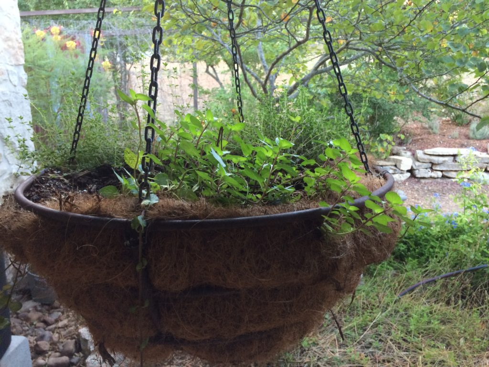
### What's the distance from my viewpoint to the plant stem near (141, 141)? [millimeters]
approx. 709 millimeters

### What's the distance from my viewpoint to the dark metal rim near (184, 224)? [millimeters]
approx. 583 millimeters

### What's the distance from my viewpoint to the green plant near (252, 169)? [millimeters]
approx. 688 millimeters

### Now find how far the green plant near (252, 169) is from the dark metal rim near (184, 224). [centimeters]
approx. 13.8 centimeters

